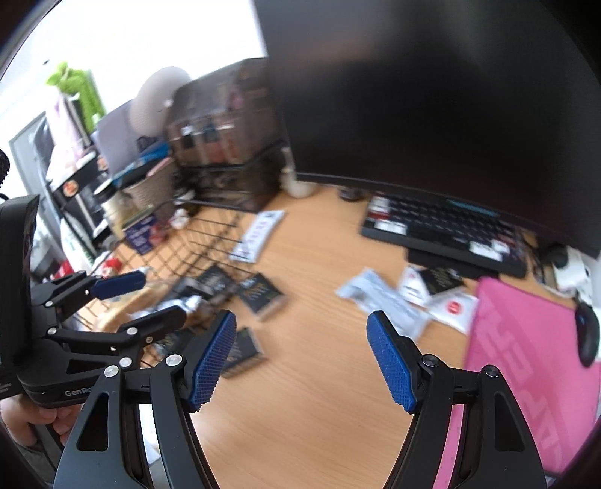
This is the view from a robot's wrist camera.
**What's the depth to pixel (474, 345) (cm)?**
20.9 centimeters

**From where this photo was taken, how far away is pixel (327, 198) (cm)?**
49.2 centimeters

**Which of these is closer to the viewer: pixel (184, 357) or pixel (175, 307)?**
pixel (184, 357)

**Of pixel (245, 410) and pixel (191, 207), which has the smaller depth?**
pixel (245, 410)

**Along the viewing direction, how far away is pixel (405, 201) (cm)?**
38.2 centimeters

